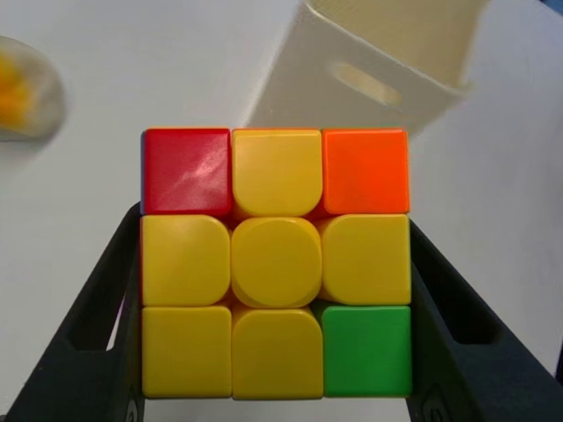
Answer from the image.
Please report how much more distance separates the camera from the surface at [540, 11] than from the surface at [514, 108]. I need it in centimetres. ~7.1 centimeters
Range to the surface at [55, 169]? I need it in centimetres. ~27.3 centimeters
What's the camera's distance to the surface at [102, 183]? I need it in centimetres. ~27.9 centimeters
